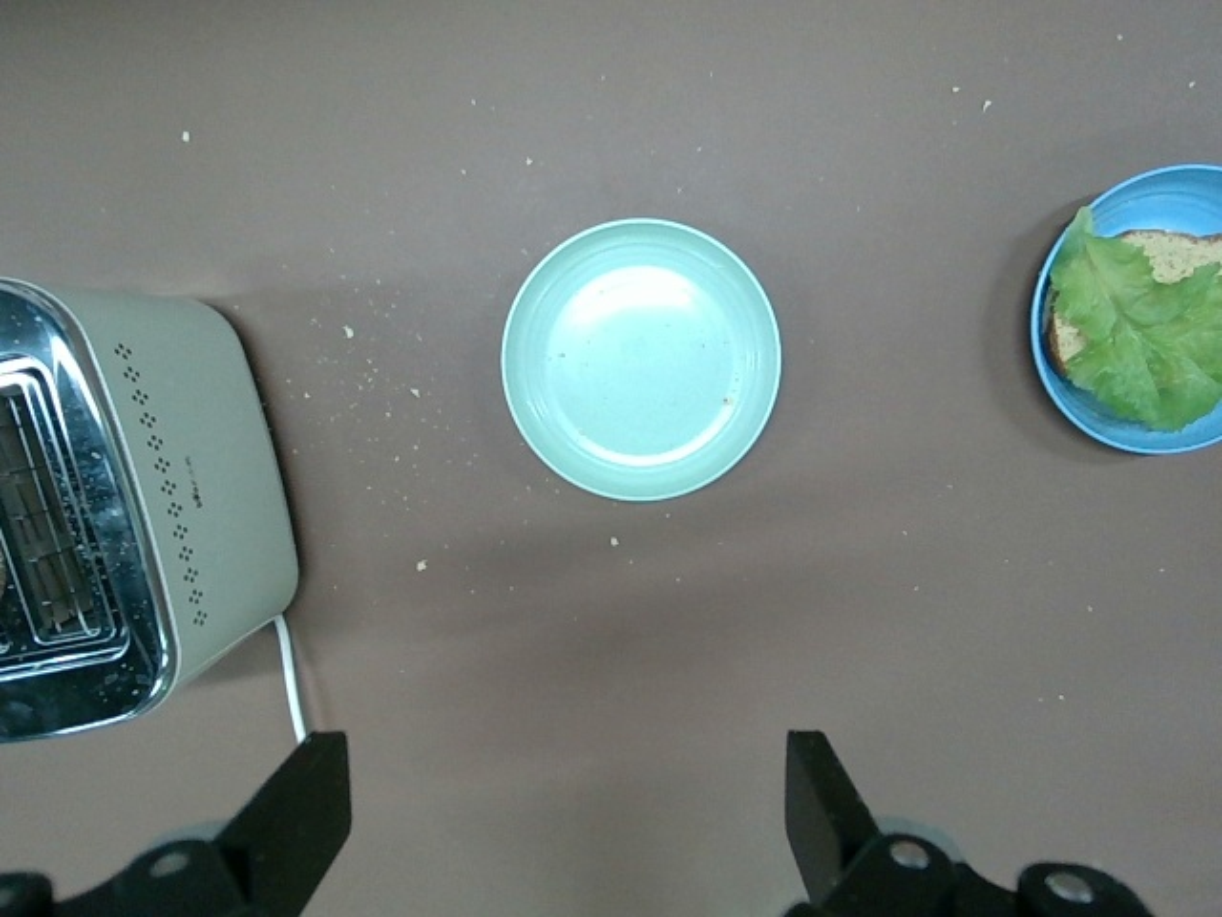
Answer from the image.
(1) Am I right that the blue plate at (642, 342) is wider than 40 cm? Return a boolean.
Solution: false
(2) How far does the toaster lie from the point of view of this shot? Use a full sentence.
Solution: Along the camera's viewing axis, the toaster is 39.6 cm out.
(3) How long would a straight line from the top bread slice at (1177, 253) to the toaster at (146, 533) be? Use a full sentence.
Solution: The 3D distance between the top bread slice at (1177, 253) and the toaster at (146, 533) comes to 68.7 cm.
